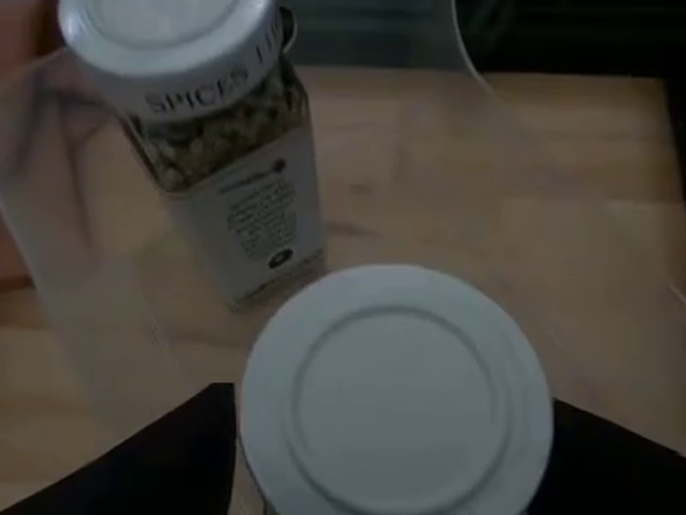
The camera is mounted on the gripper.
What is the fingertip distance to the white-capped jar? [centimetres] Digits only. 2.4
